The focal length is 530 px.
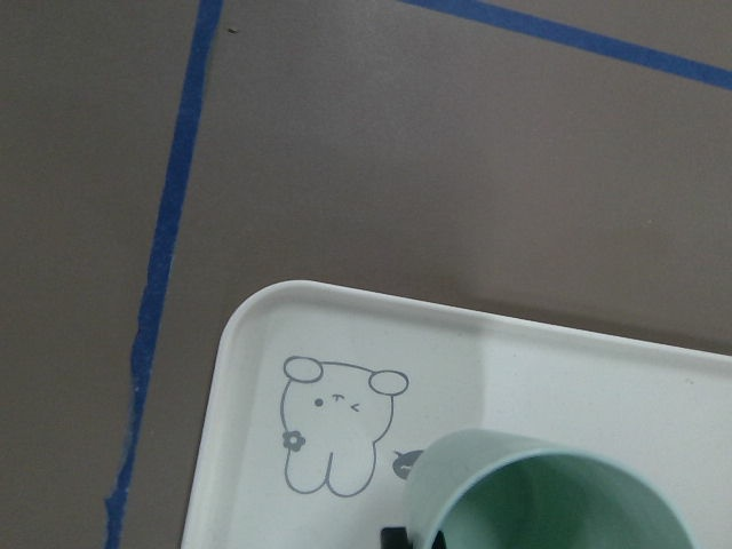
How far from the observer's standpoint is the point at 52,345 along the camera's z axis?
22.3cm

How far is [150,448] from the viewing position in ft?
0.76

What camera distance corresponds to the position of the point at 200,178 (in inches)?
9.12

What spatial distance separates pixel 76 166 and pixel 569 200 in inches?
8.95

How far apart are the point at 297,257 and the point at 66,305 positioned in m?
0.10

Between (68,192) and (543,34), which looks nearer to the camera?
(68,192)

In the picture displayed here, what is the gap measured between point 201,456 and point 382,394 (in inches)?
3.33

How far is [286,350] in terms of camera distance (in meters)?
0.24

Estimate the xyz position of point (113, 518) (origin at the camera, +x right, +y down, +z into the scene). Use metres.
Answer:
(-0.110, 0.108, 0.230)

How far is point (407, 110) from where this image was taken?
0.25m

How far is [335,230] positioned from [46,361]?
136 mm

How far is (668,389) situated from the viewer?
0.893ft

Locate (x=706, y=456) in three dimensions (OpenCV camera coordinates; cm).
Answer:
(18.0, 9.8, 27.8)

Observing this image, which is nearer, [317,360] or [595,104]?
[317,360]

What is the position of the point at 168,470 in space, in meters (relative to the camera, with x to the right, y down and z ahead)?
(-0.087, 0.088, 0.233)

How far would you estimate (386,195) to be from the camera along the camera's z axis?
0.809 feet

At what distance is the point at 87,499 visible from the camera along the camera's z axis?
22.8cm

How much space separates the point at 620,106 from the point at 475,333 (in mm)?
137

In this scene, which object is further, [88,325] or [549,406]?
[549,406]

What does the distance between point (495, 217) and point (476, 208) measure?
1.1 centimetres

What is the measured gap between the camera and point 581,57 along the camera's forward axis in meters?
0.26
